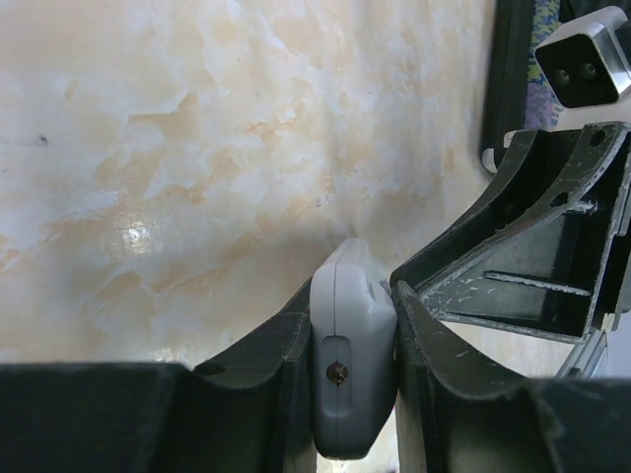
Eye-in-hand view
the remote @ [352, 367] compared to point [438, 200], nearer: remote @ [352, 367]
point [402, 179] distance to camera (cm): 27
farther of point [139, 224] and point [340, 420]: point [139, 224]
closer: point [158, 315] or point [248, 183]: point [158, 315]
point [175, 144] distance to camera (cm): 16
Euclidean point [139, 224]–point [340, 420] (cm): 10
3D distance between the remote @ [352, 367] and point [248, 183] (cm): 11
